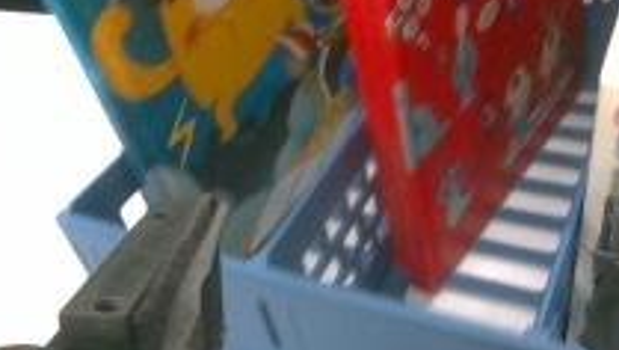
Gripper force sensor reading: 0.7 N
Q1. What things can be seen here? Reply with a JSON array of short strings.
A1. ["red book", "teal book with a yellow cartoon character", "blue plastic basket", "dark gripper fingers"]

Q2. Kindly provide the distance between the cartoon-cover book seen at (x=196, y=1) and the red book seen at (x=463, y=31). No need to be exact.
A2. approximately 10 cm

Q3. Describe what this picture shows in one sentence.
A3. Colourful illustrated books stand in a blue plastic basket with slotted sides, with parts of a dark gripper showing at the lower edges of the view.

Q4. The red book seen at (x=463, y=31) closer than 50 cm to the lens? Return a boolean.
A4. true

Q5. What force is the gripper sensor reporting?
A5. 0.7 N

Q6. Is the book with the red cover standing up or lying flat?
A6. It is standing up.

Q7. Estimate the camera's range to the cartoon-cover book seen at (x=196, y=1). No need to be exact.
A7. approximately 26 cm

